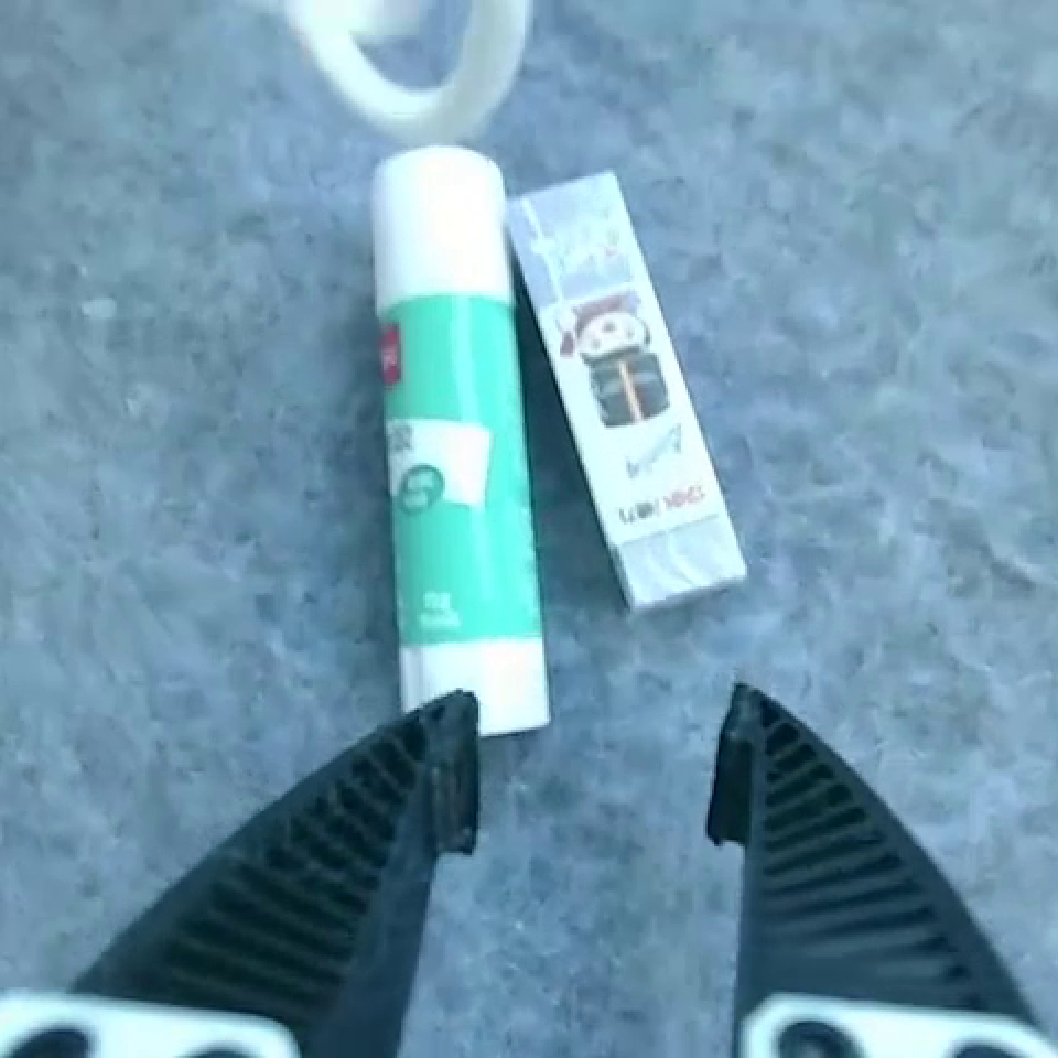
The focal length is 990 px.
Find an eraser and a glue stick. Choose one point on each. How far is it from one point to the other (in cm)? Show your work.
Eraser: at (668, 530), depth ≈ 13.1 cm
Glue stick: at (459, 463), depth ≈ 13.4 cm
Difference across the image ≈ 2.9 cm
Depth difference = 13.4 - 13.1 = 0.3 cm
Total distance = sqrt(difference across the image^2 + depth difference^2) = sqrt(2.9^2 + 0.3^2) = 2.9 cm
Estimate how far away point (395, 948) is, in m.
0.10
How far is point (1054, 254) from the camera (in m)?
0.14
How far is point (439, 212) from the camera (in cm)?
13.8
